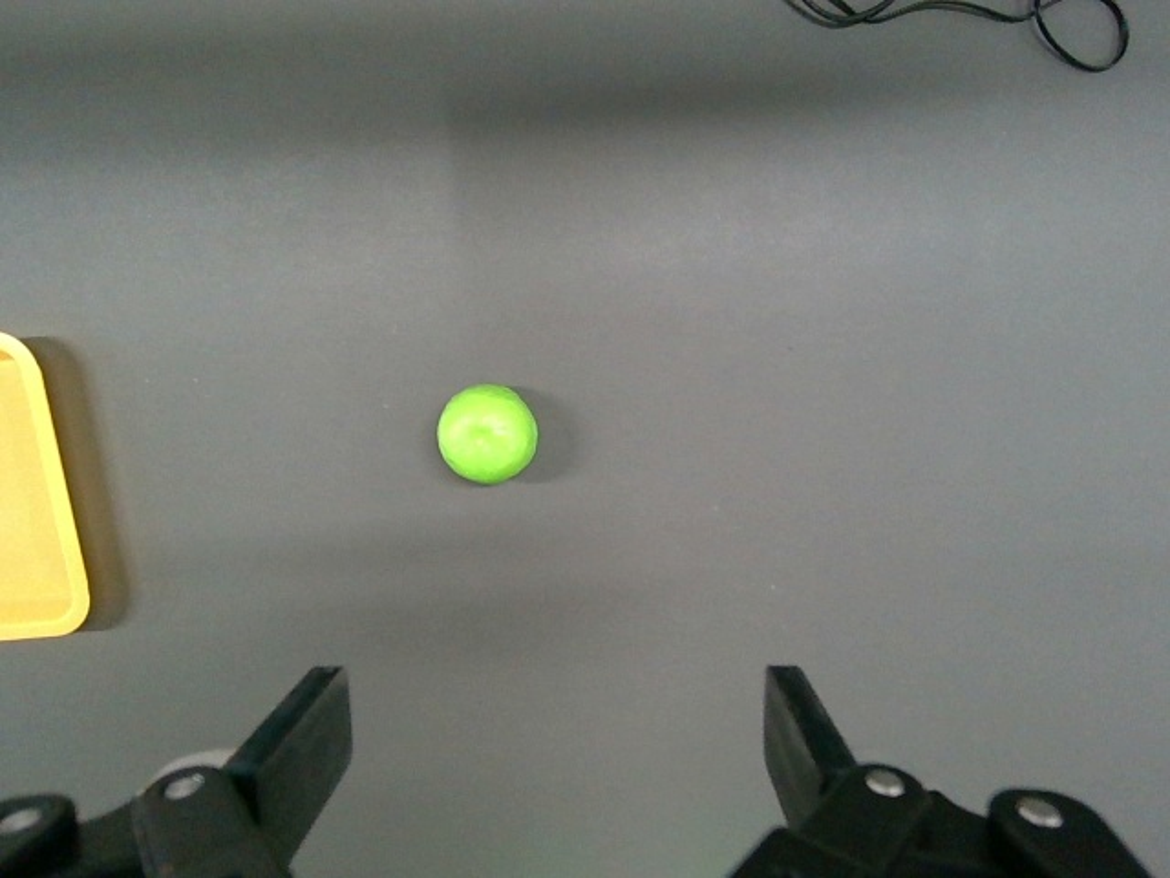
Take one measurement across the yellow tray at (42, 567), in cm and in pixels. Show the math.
Physical size ≈ 21.9 cm
Edges: (44, 388), (44, 635)
Apparent size = 635 − 388 = 247 px
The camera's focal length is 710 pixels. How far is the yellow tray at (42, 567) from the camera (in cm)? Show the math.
Distance from the camera = focal length × physical size ÷ apparent size = 710 × 21.9 ÷ 247 = 63.0 cm
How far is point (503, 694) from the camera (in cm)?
63.9
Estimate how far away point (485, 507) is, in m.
0.610
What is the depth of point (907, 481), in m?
0.594
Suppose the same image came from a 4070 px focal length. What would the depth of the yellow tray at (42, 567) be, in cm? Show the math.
Distance from the camera = focal length × physical size ÷ apparent size = 4070 × 21.9 ÷ 247 = 360.9 cm
